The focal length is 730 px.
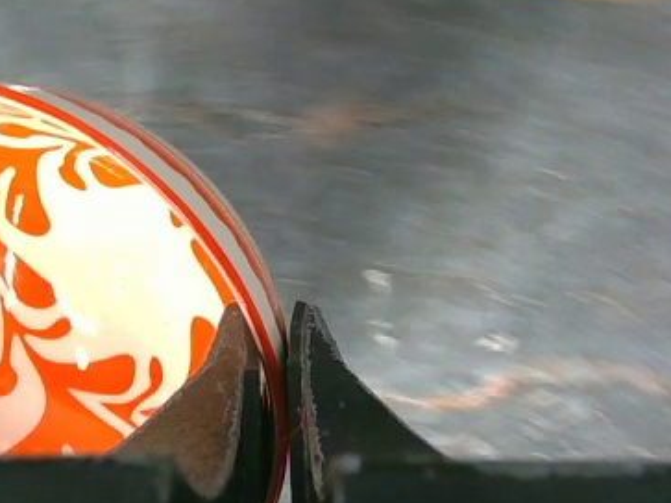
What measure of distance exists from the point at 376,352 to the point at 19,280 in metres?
0.134

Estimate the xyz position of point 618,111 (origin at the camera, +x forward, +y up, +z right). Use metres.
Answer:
(0.221, 0.042, 0.085)

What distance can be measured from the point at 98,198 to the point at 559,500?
13.8 centimetres

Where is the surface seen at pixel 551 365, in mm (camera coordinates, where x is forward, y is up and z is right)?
(259, -40, 75)

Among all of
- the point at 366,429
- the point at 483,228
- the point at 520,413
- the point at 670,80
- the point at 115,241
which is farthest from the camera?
the point at 520,413

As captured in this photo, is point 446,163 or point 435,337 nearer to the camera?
point 446,163

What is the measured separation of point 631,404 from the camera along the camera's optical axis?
0.265 metres

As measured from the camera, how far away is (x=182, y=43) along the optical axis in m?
0.217

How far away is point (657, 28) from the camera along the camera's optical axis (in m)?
0.210

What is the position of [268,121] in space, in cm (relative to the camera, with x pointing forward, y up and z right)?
(22.6, 4.1, -2.1)

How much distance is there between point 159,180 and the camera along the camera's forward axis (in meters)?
0.111

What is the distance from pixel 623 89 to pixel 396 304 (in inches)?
3.88

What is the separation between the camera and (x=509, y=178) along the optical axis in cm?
23.1

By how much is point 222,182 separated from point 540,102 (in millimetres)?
103

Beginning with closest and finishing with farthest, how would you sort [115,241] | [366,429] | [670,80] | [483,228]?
1. [366,429]
2. [115,241]
3. [670,80]
4. [483,228]

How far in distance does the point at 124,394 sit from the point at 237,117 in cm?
9.7

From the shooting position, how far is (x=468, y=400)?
26.7 cm

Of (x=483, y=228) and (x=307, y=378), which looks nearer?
(x=307, y=378)

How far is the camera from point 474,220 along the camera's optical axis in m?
0.238

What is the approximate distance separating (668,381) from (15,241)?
21.8 centimetres

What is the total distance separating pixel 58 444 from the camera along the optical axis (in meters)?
0.167

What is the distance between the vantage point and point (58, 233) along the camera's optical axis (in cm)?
16.0

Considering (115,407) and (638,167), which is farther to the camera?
(638,167)
